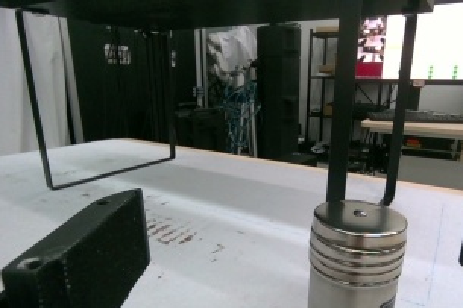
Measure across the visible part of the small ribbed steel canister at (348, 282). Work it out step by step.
Physical size: about 3.6 cm
Edge pixels: (310, 280), (397, 286)
Size in pixels = sqrt((397 - 310)^2 + (286 - 280)^2) = 87 px
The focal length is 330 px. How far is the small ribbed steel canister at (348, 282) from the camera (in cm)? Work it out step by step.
Distance from the camera = focal length * physical size / size in pixels = 330 * 3.6 / 87 = 13.7 cm
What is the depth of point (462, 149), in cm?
204.1
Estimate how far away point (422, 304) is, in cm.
20.7
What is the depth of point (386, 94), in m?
3.09
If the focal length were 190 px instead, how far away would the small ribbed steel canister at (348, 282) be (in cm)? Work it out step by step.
Distance from the camera = focal length * physical size / size in pixels = 190 * 3.6 / 87 = 7.9 cm
